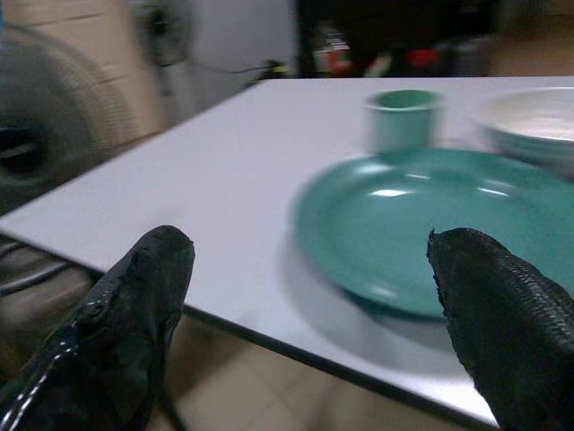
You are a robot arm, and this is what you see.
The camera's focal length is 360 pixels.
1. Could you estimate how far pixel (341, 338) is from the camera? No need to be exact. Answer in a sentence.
The z-distance from the camera to pixel (341, 338) is 230 millimetres.
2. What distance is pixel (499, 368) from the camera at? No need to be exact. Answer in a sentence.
From where the picture was taken, pixel (499, 368) is about 71 millimetres away.
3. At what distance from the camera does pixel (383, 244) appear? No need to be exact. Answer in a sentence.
Relative to the camera, pixel (383, 244) sits at a depth of 293 millimetres.
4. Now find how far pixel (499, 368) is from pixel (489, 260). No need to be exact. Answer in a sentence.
Measured point to point, pixel (489, 260) and pixel (499, 368) are 21 millimetres apart.
